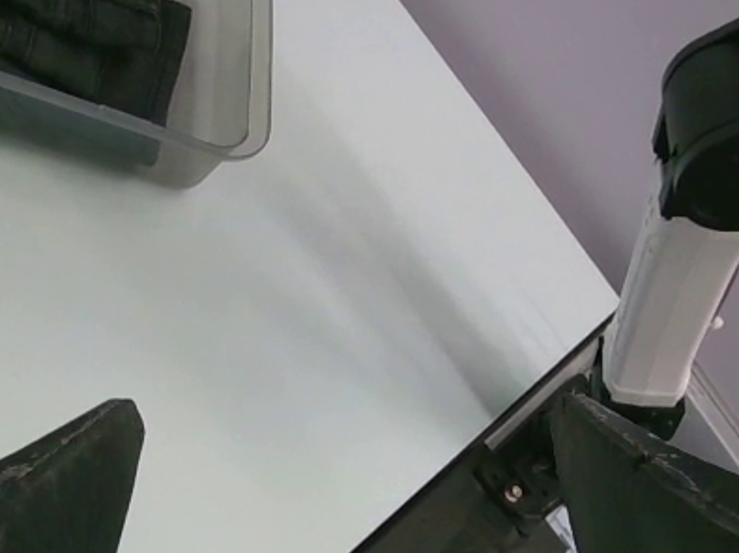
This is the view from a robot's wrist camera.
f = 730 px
please estimate depth for the point at column 416, row 389
Report lengths in cm. Roughly is fine. Leave out the unit.
Answer: 63
Distance from camera to the point at column 536, row 322 minus distance to the point at column 446, row 460: what is it? Report lengths in cm. Roughly is fine. Leave out the unit.
Answer: 16
Which is nearest the camera out of the point at column 522, row 421 and the point at column 724, row 479?
Answer: point at column 724, row 479
How far does the camera sit from the point at column 509, row 245? Report lengths in cm. Roughly is fine. Leave out the unit.
Answer: 81
camera to the point at column 629, row 141 distance pls
Report lengths in cm. Roughly is fine. Leave out the unit.
Answer: 87
